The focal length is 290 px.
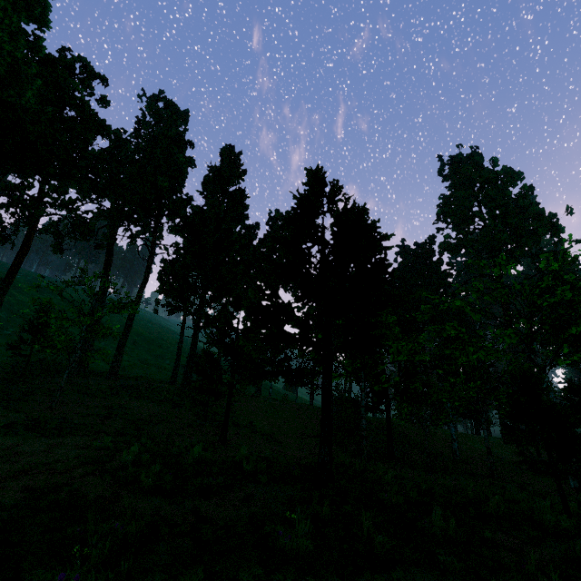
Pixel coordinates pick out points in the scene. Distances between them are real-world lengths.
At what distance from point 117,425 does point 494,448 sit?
42.1 m

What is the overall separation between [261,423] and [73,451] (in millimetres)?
14727

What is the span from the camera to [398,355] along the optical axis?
12.5m

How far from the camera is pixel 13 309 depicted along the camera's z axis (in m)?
41.9

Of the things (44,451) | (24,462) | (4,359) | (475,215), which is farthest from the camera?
(475,215)

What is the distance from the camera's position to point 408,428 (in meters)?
33.8

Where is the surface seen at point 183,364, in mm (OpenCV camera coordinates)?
(-18554, 12870, 50531)

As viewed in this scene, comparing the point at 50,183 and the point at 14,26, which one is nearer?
the point at 14,26

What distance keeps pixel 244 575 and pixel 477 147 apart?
240 ft

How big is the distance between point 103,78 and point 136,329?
46262mm

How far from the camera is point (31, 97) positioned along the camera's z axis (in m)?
17.2

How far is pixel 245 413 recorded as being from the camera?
77.3 feet

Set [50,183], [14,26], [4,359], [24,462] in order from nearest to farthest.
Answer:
[24,462]
[14,26]
[50,183]
[4,359]

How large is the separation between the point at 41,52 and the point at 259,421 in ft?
95.0

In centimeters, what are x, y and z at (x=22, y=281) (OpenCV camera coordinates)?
(-5460, -176, 5912)

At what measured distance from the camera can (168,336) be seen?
6894cm

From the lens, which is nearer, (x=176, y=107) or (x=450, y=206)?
(x=176, y=107)

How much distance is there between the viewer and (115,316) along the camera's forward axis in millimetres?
64625

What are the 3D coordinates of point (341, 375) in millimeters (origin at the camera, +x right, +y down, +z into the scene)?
(2571, 4255, 14562)

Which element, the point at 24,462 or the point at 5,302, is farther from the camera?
the point at 5,302

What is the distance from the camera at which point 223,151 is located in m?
40.9

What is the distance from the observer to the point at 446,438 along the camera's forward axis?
3491 centimetres

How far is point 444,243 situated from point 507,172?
665 inches
